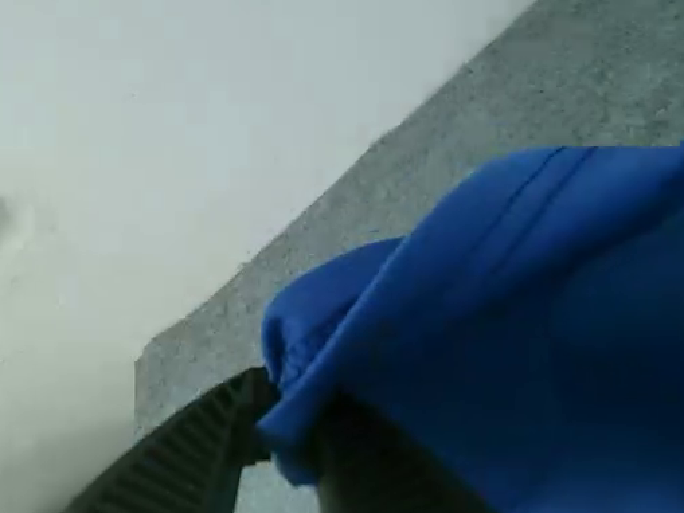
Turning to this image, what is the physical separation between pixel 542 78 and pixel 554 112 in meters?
0.04

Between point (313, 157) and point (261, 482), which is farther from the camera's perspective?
point (313, 157)

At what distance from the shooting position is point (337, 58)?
491 millimetres

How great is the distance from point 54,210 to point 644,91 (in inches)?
18.70

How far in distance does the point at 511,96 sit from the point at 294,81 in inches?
6.68

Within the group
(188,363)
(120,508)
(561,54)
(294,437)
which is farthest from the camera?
(188,363)

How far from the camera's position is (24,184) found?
20.35 inches

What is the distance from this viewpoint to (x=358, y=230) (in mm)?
525

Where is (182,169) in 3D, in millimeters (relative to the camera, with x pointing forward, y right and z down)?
(536, -142, -77)

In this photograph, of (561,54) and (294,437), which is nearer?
(294,437)

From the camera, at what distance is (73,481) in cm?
86.3

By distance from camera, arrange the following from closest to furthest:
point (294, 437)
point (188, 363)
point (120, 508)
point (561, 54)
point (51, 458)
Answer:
point (120, 508)
point (294, 437)
point (561, 54)
point (188, 363)
point (51, 458)

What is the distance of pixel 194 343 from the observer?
0.64m

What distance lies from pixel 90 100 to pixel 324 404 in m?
0.43

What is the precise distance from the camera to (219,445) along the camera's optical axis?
10.5 centimetres

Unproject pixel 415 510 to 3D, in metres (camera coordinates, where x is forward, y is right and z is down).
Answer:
(0.090, 0.011, 0.038)

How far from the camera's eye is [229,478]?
0.10m

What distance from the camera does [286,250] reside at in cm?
58.8

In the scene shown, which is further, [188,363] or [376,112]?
[188,363]

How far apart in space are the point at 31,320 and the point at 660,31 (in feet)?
2.03

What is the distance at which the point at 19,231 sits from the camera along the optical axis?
1.802 ft

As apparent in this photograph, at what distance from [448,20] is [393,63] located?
5.2 centimetres

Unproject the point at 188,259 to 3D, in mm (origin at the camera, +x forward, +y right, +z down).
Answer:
(614, -157, 3)
